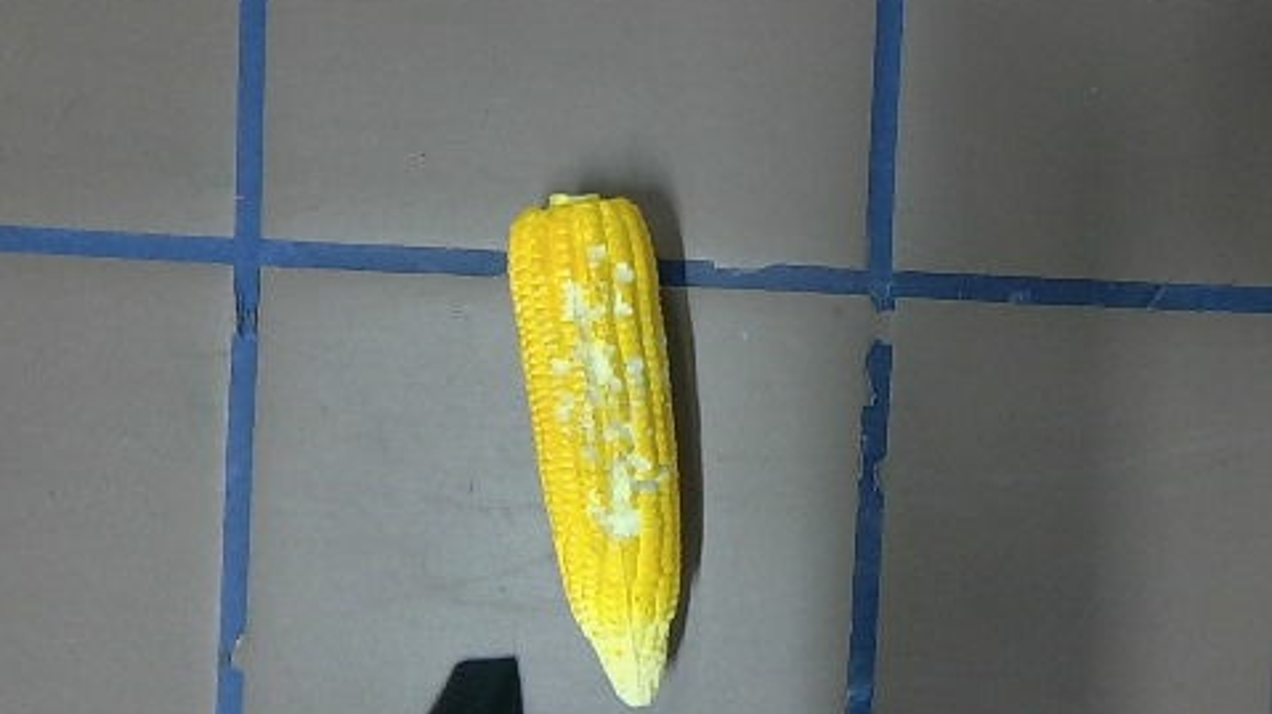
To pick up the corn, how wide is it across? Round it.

5 cm

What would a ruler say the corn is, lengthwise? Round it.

18 cm

